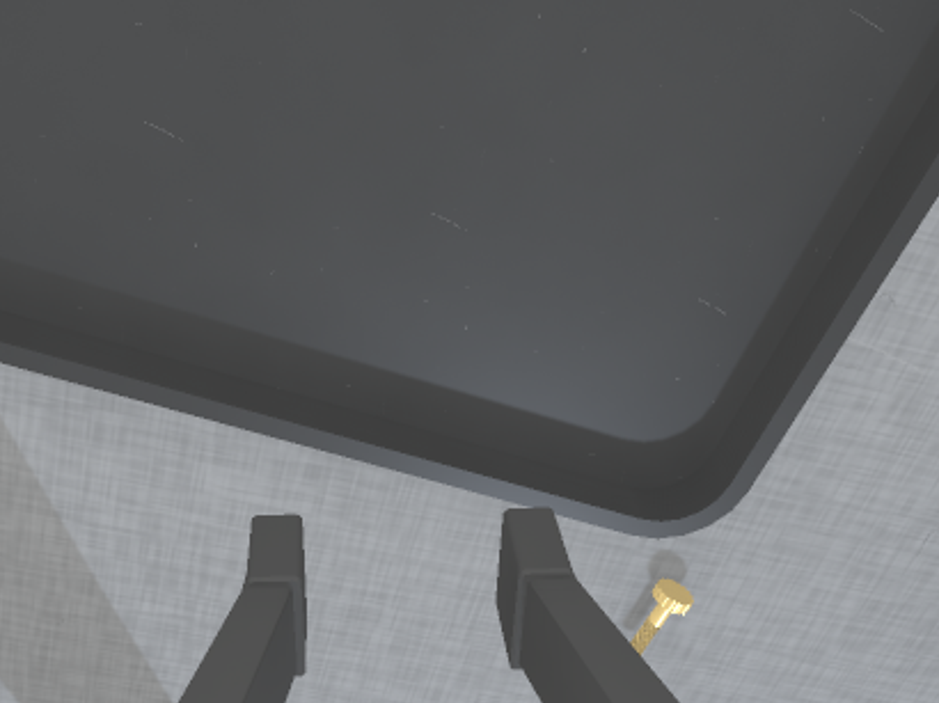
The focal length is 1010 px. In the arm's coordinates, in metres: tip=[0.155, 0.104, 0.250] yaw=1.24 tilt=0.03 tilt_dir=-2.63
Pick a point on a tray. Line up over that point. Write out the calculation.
Tray: pixel (401, 152)
Where the gripper would land: (375, 206)
Gap right in the image ≈ 0.007 m
Gap up in the image ≈ 0.016 m
Image right, in the arm's axes = (cos(yaw), sin(yaw)) = (cos(1.24), sin(1.24)) = (0.325, 0.946)
Image up, in the arm's axes = (-sin(yaw), cos(yaw)) = (-0.946, 0.325)
Move = gap right × image right + gap up × image up = 0.007 × (0.325, 0.946) + 0.016 × (-0.946, 0.325) = (-0.013, 0.012) m
Target = tip + move = (0.155, 0.104) + (-0.013, 0.012) = (0.142, 0.116) m
Distance to move = √((-0.013)² + 0.012²) = 0.018 m
Lined up before moving (within 0.02 m)? 0.018 < 0.02, so yes
